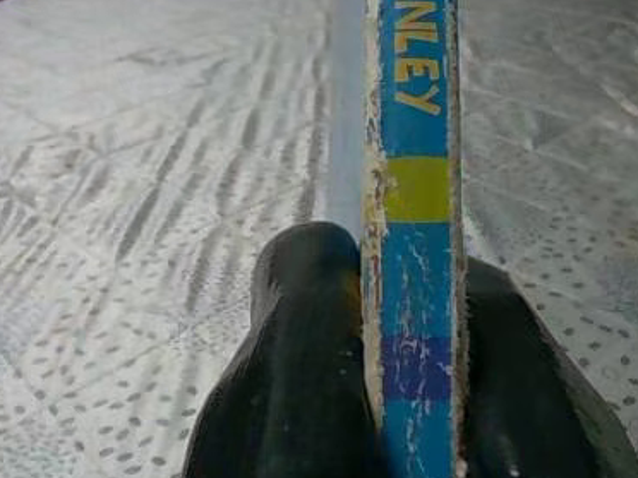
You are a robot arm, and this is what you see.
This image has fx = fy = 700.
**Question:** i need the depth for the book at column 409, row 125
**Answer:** 67mm.

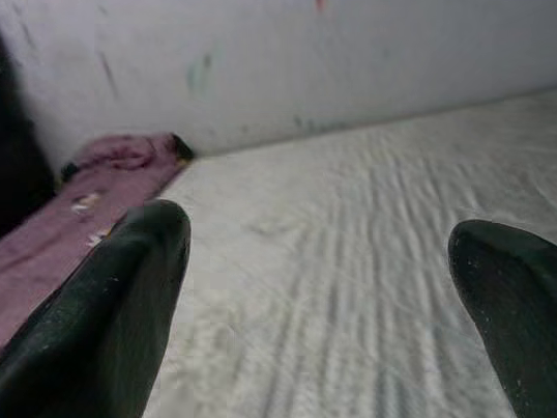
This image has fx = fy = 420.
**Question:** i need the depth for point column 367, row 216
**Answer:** 858mm.

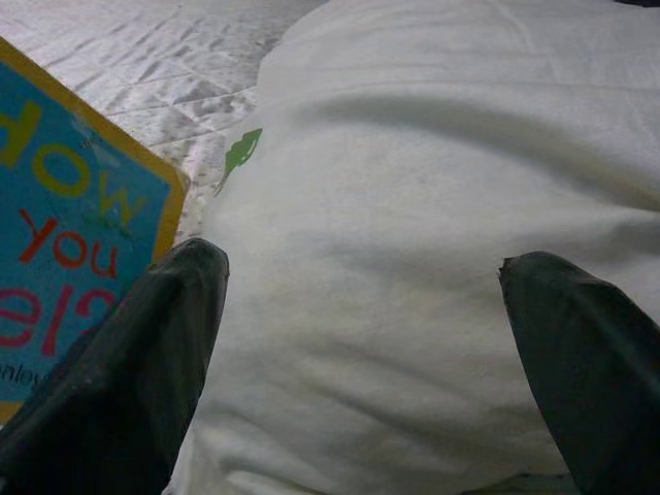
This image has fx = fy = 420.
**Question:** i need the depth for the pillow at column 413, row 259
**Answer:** 142mm.

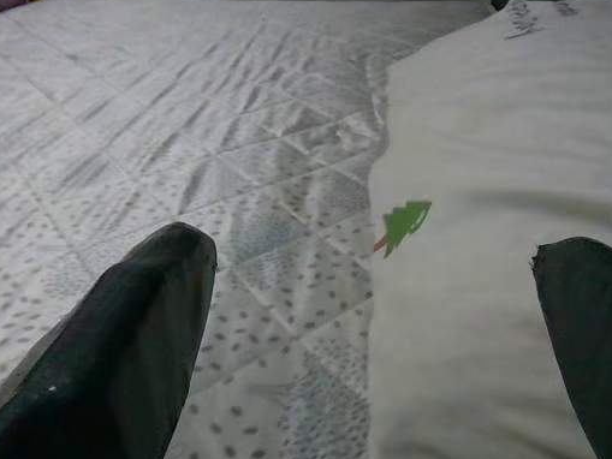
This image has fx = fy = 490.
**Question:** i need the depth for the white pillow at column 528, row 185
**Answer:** 265mm.

